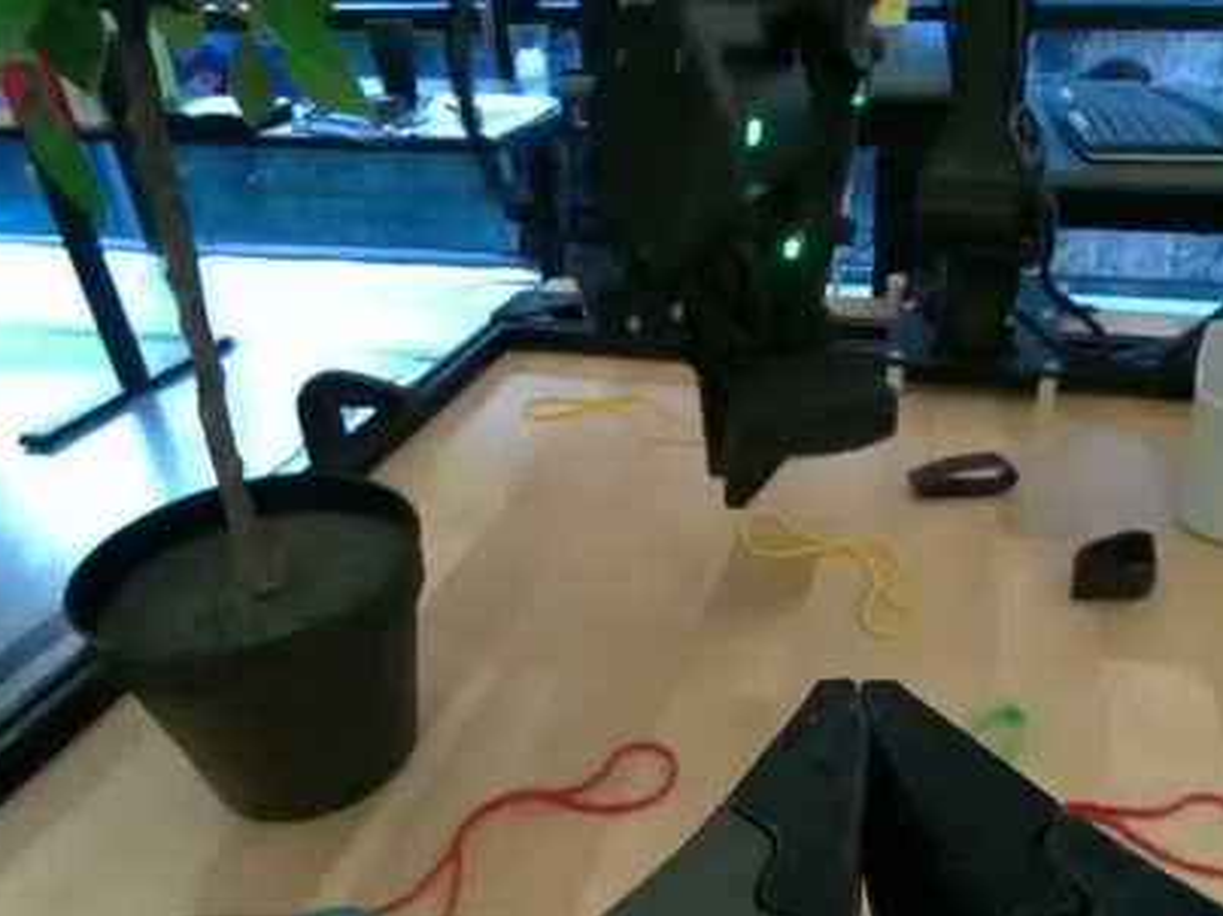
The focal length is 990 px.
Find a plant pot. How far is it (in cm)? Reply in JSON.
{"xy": [274, 677], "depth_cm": 32.3}
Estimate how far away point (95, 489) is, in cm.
238.5
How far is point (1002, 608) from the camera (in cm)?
48.7
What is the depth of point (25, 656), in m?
1.837
